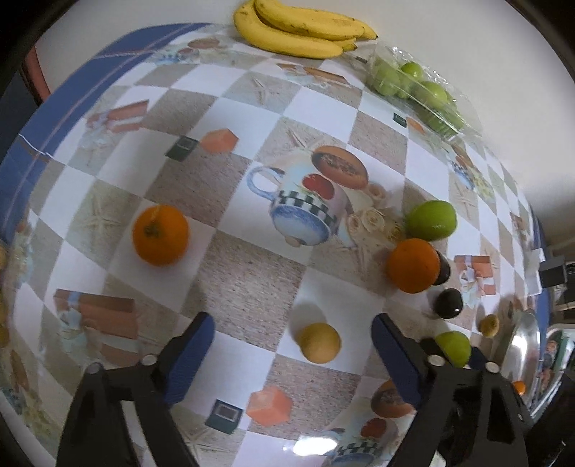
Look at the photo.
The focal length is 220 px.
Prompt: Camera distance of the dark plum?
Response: 0.148m or so.

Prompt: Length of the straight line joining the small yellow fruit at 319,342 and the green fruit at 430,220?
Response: Looks like 0.124m.

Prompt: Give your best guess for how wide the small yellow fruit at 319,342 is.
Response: Maybe 0.024m.

